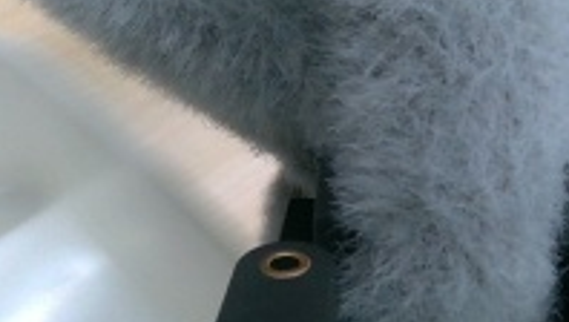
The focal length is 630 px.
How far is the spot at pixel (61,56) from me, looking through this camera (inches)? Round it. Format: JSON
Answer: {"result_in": 13}
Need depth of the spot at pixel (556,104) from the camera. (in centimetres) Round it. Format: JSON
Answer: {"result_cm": 8}
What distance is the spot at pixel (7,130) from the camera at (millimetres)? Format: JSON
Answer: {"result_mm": 259}
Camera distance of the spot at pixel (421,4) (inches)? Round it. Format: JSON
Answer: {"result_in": 3}
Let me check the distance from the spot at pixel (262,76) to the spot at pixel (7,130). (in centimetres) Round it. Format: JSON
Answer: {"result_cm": 19}
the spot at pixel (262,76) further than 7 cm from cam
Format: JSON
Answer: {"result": true}
